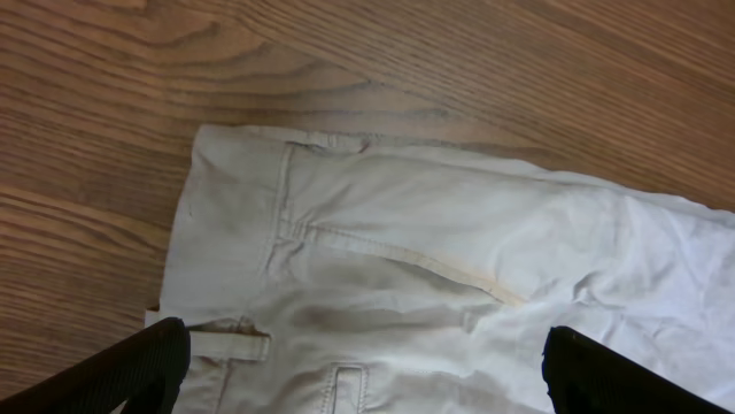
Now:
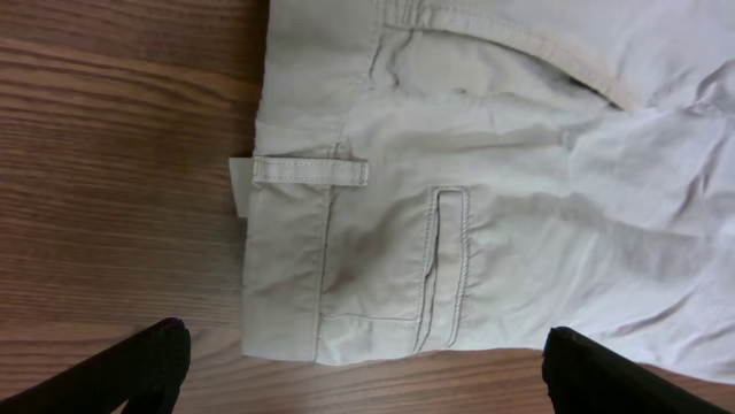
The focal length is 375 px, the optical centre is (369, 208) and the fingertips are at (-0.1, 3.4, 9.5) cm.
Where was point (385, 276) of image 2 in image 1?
out of view
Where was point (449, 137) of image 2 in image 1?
[353, 314]
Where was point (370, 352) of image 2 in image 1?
out of view
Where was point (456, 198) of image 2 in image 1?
[355, 376]
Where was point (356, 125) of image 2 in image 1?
[261, 303]
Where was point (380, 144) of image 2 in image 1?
[283, 320]
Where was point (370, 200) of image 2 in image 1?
[268, 374]
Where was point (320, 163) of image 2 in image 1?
[221, 337]
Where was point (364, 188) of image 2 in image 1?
[262, 362]
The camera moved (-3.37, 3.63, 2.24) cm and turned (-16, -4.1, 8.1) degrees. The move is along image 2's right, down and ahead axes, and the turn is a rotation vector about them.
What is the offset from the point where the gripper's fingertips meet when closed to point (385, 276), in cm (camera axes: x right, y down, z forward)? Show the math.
Same point in image 1: out of view, so can't triangulate
Estimated depth ≈ 20.8 cm
Right of the camera = (x − centre x) × depth / focal length = (385 − 369) × 20.8 / 375 = 0.9 cm
Down from the camera = (y − centre y) × depth / focal length = (276 − 208) × 20.8 / 375 = 3.8 cm
From the fingertips = (right, down, depth) − fingertips = (0.9, 3.8, 20.8) − (-0.1, 3.4, 9.5) = (1.0, 0.4, 11.3) cm
Would the fingertips close on that exact spot? no
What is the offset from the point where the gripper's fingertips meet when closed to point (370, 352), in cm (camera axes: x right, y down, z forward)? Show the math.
Same point in image 1: out of view, so can't triangulate
Estimated depth ≈ 22.0 cm
Right of the camera = (x − centre x) × depth / focal length = (370 − 369) × 22.0 / 375 = 0.1 cm
Down from the camera = (y − centre y) × depth / focal length = (352 − 208) × 22.0 / 375 = 8.4 cm
From the fingertips = (right, down, depth) − fingertips = (0.1, 8.4, 22.0) − (-0.1, 3.4, 9.5) = (0.2, 5.0, 12.5) cm
Would the fingertips close on that exact spot? no
